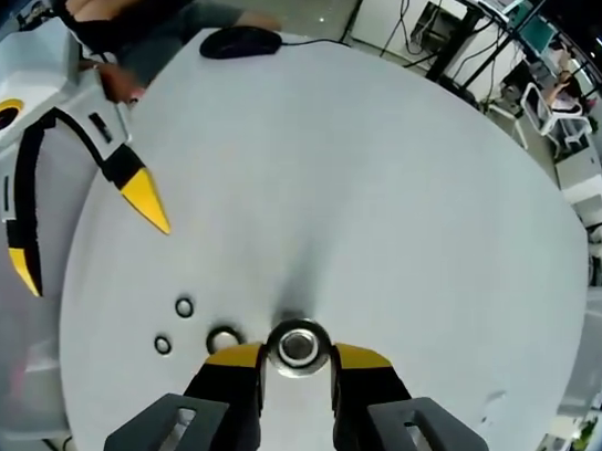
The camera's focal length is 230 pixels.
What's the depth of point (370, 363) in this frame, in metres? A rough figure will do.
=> 0.08
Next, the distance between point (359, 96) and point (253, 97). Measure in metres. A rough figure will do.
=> 0.12
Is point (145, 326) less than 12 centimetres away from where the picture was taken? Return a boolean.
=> False
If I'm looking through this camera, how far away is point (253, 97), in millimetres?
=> 233
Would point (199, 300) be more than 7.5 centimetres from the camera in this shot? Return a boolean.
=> True
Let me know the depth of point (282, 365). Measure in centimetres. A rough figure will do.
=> 11
